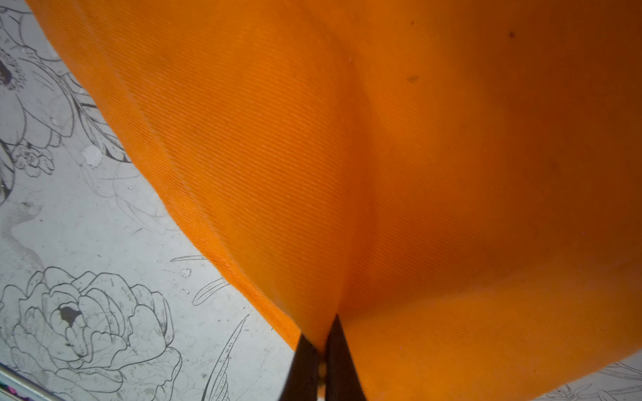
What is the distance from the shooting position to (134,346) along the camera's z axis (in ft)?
0.581

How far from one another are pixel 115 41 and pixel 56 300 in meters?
0.180

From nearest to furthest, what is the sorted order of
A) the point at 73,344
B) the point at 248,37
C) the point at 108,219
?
the point at 248,37 < the point at 108,219 < the point at 73,344

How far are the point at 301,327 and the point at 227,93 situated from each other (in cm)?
8.6

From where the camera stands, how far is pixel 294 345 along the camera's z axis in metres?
0.151

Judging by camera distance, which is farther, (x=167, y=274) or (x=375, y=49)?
(x=167, y=274)

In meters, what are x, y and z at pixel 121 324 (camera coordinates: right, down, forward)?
(-0.144, 0.084, 0.172)

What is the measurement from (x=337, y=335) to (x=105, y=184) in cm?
16.4

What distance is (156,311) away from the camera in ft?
0.556

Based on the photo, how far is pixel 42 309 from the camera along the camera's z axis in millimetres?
169

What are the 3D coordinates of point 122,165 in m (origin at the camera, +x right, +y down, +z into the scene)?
(-0.122, -0.020, 0.144)

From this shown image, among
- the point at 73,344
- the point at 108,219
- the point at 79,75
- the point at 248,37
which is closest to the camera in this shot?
the point at 248,37

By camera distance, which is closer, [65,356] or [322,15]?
[322,15]

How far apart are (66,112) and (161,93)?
0.336 ft

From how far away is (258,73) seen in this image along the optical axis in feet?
0.265

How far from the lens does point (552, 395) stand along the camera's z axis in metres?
0.186

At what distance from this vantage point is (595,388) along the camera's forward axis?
18.4cm

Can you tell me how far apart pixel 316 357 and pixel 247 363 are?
0.137m

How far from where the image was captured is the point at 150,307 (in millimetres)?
169

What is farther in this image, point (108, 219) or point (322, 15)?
point (108, 219)

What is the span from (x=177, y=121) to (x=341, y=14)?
73mm

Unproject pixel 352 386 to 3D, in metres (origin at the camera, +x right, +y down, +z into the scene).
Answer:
(0.008, 0.046, 0.063)

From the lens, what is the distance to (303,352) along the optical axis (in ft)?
0.245
